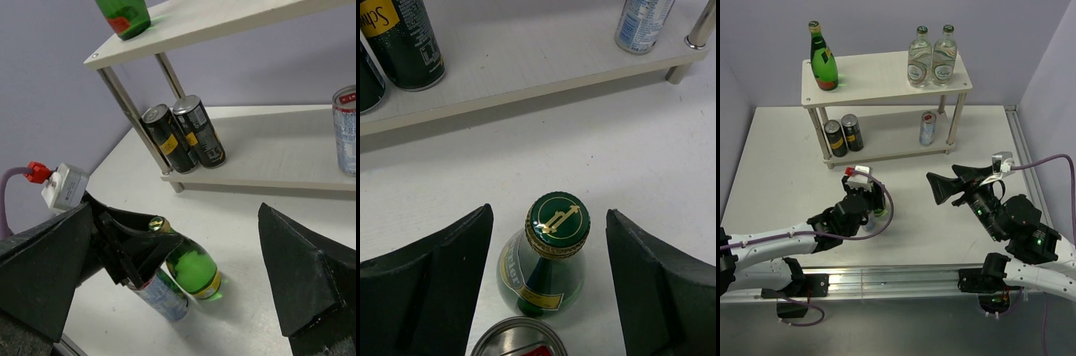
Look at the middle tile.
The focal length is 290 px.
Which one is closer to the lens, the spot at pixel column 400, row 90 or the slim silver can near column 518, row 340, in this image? The slim silver can near column 518, row 340
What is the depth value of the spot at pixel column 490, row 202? 0.321 meters
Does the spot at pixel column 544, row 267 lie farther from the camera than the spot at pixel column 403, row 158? No
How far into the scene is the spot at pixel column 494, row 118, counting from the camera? 0.374 meters
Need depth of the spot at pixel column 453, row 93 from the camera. 0.305 meters
